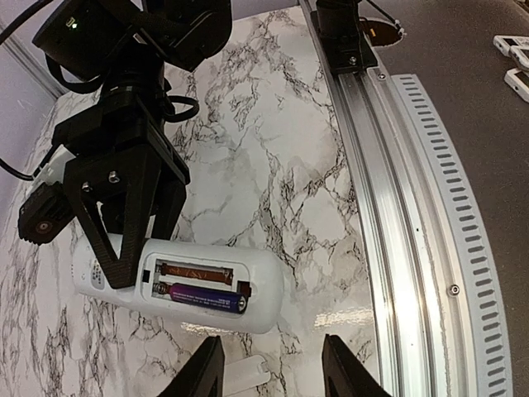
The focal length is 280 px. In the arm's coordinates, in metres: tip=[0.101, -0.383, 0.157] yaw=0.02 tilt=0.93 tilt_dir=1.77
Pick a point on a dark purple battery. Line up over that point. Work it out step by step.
Dark purple battery: pixel (225, 301)
Going straight down, the gripper lands at: (313, 344)
Offset right in the image ≈ -0.029 m
Offset up in the image ≈ 0.023 m
Image right, in the arm's axes = (cos(yaw), sin(yaw)) = (cos(0.02), sin(0.02)) = (1.000, 0.020)
Image up, in the arm's axes = (-sin(yaw), cos(yaw)) = (-0.020, 1.000)
Move = offset right · image right + offset up · image up = -0.029 · (1.000, 0.020) + 0.023 · (-0.020, 1.000) = (-0.029, 0.022) m
Target = tip + move = (0.101, -0.383) + (-0.029, 0.022) = (0.072, -0.361) m
Distance to move = √((-0.029)² + 0.022²) = 0.036 m
Already lined up (within 0.02 m)? 0.036 ≥ 0.02, so no
